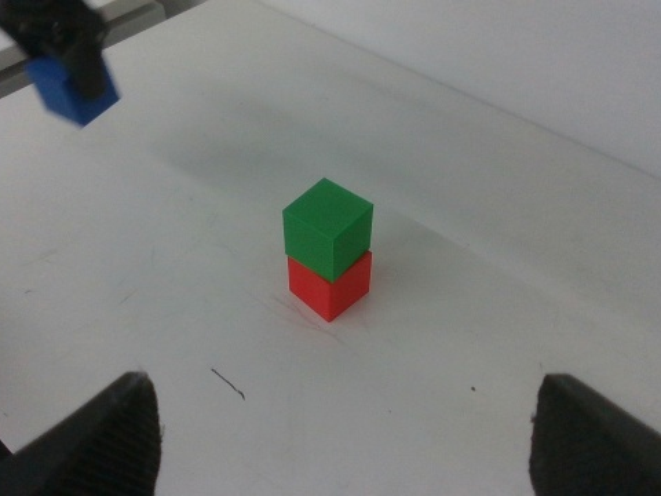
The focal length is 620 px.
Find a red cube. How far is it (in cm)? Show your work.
Pixel: (329, 298)
Endpoints: (291, 291), (369, 284)
Apparent span = √((369 - 291)² + (291 - 284)²) = 78 px
True span ≈ 6.7 cm
Distance = focal length × true span / apparent span = 620 × 6.7 / 78 = 53.3 cm
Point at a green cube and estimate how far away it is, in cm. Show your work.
Pixel: (329, 215)
Endpoints: (303, 265), (349, 191)
Apparent span = √((349 - 303)² + (265 - 191)²) = 87 px
True span ≈ 6.9 cm
Distance = focal length × true span / apparent span = 620 × 6.9 / 87 = 49.2 cm
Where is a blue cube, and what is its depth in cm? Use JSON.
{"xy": [62, 98], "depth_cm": 53.8}
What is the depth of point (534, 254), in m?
0.578
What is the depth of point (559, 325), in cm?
52.7
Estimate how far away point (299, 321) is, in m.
0.526
